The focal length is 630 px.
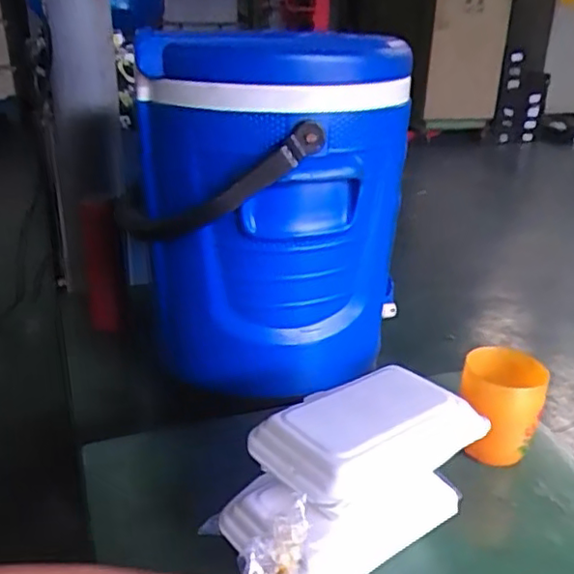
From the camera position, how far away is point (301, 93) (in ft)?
1.977

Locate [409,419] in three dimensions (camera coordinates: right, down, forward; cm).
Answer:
(9.7, 10.6, 50.2)

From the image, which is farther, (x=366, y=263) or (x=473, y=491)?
(x=366, y=263)

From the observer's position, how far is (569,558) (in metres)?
0.537

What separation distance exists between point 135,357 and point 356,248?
0.515m

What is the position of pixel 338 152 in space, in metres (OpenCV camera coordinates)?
(0.053, -0.137, 0.643)

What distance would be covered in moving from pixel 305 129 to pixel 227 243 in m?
0.150

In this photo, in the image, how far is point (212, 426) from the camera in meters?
0.698

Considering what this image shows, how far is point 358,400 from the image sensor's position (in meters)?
0.521

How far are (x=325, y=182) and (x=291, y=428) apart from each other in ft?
0.881

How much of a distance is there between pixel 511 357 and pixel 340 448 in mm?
270

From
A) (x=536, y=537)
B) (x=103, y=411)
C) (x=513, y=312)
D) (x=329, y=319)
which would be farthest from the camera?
(x=513, y=312)

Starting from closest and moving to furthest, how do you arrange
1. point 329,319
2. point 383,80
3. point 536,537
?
point 536,537 → point 383,80 → point 329,319

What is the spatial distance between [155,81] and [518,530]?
1.790ft

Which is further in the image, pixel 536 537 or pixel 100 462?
pixel 100 462

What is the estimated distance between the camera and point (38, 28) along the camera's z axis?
4.246ft

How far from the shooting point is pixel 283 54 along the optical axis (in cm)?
59.7

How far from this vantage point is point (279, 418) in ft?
1.653

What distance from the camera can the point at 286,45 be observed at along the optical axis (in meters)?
0.616

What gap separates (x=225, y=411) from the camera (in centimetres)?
72.6

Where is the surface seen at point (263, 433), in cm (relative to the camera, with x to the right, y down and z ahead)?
(-1.9, 11.7, 50.5)

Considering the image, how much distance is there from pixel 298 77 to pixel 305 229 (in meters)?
0.150

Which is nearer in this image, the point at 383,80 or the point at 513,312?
the point at 383,80
